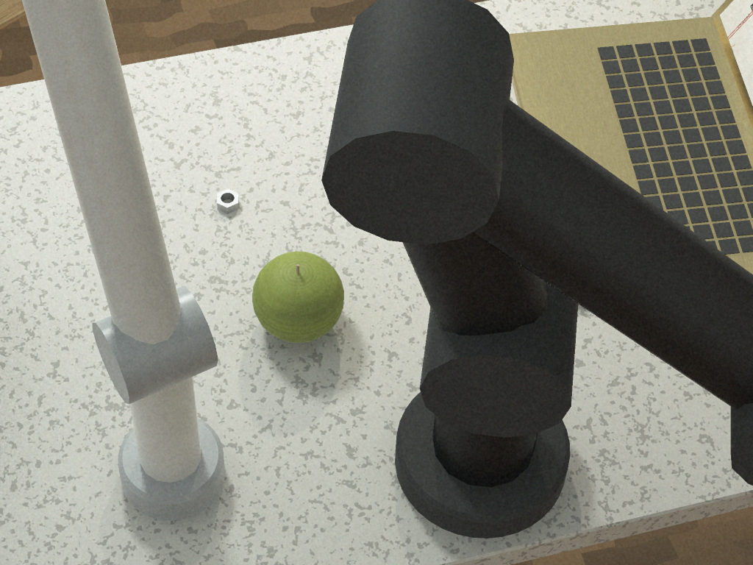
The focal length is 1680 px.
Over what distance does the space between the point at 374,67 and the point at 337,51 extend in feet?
2.134

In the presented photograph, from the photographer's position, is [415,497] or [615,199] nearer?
[615,199]

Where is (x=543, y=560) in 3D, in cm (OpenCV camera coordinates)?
(22.0, 36.5, 220.1)

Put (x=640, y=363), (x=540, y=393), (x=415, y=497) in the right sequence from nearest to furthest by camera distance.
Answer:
(x=540, y=393), (x=415, y=497), (x=640, y=363)

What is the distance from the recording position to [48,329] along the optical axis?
4.784 ft

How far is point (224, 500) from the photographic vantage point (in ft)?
4.484

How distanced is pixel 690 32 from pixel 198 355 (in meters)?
0.714

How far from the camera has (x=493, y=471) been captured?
132.1 cm

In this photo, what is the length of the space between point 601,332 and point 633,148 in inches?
8.19

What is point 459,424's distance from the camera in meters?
1.236

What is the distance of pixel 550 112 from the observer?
1.607 meters

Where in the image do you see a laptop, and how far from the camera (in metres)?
(657,112), 1.610 metres

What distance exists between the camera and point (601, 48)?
65.23 inches

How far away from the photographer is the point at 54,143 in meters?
1.581

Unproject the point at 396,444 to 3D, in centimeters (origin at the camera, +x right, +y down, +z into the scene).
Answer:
(1.6, 13.2, 136.6)

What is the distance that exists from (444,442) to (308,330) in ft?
0.551

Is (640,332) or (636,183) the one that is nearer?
(640,332)

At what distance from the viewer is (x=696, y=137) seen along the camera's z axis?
1.593 meters
